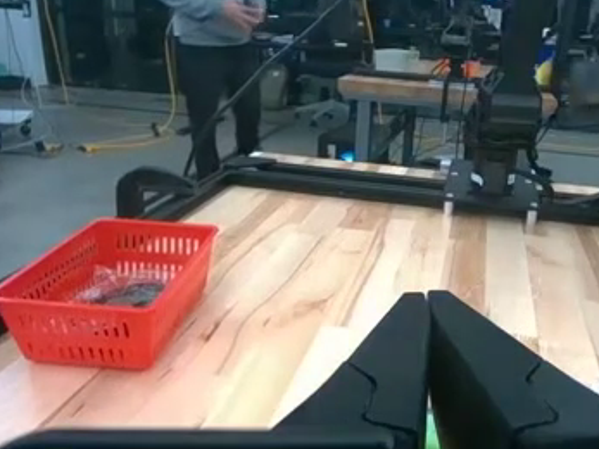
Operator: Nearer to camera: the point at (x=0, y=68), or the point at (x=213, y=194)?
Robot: point at (x=213, y=194)
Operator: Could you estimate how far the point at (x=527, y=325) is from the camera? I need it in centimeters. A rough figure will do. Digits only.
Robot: 46
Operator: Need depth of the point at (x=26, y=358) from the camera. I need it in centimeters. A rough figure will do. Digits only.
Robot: 42
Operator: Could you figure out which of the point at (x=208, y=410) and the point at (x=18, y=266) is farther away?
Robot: point at (x=18, y=266)
